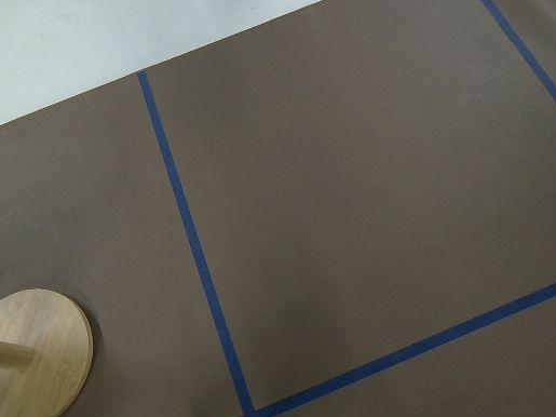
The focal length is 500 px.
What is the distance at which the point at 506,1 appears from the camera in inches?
21.67

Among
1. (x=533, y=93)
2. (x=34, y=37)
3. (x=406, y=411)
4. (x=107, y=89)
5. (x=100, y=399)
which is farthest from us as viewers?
(x=34, y=37)

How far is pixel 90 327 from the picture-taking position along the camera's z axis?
48.4cm

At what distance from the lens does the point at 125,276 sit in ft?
1.642

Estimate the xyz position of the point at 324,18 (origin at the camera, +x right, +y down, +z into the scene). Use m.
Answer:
(0.054, -0.221, 0.578)

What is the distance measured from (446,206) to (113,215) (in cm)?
33.5

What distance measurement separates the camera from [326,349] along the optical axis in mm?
449

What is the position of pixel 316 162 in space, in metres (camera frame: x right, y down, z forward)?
(0.040, -0.047, 0.514)

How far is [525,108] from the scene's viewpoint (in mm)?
502

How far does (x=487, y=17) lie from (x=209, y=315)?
437mm

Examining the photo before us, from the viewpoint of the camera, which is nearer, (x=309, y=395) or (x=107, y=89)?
(x=309, y=395)

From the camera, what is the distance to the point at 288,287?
47.3cm

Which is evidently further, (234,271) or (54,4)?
(54,4)

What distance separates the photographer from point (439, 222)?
18.66 inches

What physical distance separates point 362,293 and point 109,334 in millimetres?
240

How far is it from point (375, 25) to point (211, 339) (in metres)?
0.384

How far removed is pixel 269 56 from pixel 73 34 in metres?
0.345

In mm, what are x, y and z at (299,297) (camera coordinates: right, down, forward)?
(20, 83, 468)

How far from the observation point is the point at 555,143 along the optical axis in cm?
48.5

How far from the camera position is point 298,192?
50.5 centimetres

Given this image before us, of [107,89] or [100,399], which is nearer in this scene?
[100,399]

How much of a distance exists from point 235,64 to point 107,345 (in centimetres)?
32.7

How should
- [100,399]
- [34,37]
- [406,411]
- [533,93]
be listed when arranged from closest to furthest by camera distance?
[406,411], [100,399], [533,93], [34,37]
